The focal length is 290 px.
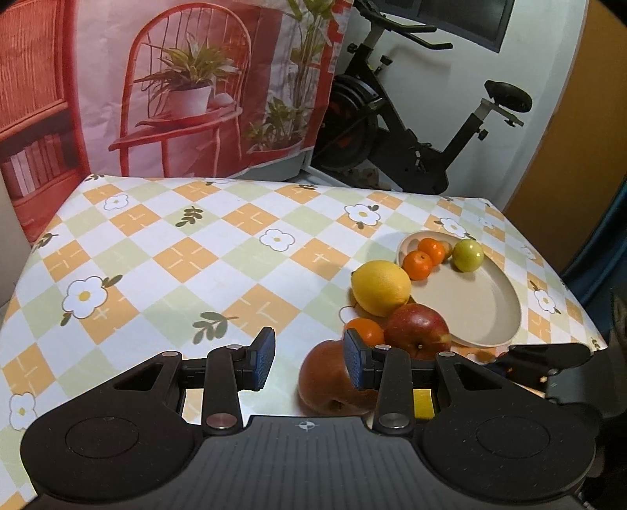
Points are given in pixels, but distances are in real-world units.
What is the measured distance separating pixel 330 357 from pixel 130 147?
2.348 feet

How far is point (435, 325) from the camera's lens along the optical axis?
23.4 centimetres

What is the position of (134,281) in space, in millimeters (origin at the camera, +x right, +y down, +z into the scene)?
(-181, 16, 270)

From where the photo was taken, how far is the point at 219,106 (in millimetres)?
761

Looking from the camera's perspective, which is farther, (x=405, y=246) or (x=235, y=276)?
(x=405, y=246)

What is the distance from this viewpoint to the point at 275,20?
68.3 cm

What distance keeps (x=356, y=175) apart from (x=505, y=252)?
1.10m

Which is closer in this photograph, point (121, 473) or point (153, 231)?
point (121, 473)

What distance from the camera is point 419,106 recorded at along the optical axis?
1.28 m

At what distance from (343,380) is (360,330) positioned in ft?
0.22

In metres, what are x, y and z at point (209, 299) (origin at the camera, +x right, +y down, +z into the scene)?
(-0.097, 0.033, 0.277)

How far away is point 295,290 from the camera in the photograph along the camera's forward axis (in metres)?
0.31

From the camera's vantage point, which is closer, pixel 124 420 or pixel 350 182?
pixel 124 420

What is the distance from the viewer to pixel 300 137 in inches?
47.08

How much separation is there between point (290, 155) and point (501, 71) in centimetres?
112.2

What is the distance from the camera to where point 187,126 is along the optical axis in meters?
0.71

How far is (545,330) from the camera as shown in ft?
1.10

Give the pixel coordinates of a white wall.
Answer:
(541, 70)
